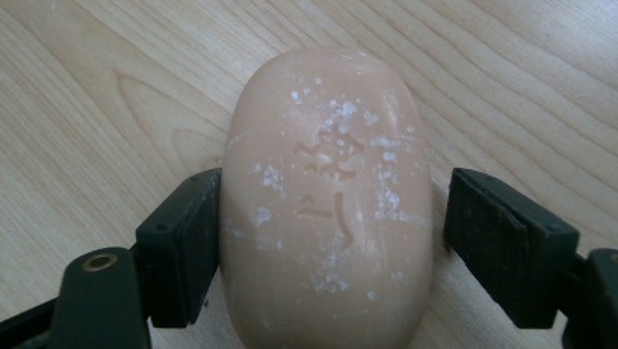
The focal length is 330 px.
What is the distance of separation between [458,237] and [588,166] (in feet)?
0.205

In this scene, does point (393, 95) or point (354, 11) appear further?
point (354, 11)

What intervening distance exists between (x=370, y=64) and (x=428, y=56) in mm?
48

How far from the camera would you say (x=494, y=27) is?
0.396ft

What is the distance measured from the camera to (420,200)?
0.241 ft

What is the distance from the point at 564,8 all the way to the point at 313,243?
13.5cm

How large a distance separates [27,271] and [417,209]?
11.9cm

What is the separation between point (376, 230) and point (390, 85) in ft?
0.118

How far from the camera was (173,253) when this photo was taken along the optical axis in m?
0.061

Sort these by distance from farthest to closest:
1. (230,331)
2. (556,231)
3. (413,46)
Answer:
(413,46)
(230,331)
(556,231)

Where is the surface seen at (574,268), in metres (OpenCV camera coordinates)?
(0.051, 0.018, 0.062)

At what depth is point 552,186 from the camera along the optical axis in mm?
107

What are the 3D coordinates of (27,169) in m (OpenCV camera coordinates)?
(-0.095, -0.002, 0.111)

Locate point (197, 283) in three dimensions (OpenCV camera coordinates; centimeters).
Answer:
(-2.3, 2.3, 6.9)

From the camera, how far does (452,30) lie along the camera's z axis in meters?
0.121

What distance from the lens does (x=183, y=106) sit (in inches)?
4.53

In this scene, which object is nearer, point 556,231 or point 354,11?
point 556,231

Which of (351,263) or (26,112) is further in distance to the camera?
(26,112)

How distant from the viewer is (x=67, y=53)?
0.121 m

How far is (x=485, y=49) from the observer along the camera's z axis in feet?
0.390

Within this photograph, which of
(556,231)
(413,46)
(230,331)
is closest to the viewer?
(556,231)

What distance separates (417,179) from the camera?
0.243 feet
